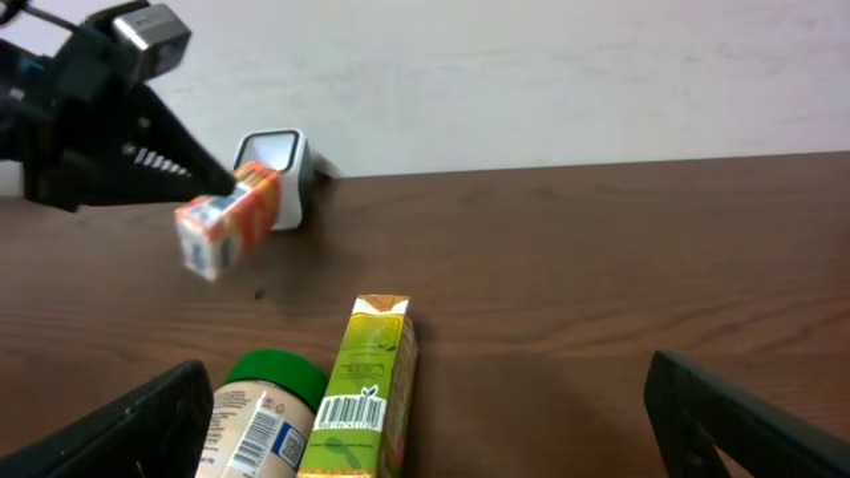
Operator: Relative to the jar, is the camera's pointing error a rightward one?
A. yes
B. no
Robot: A
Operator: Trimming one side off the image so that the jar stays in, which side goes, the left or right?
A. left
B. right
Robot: B
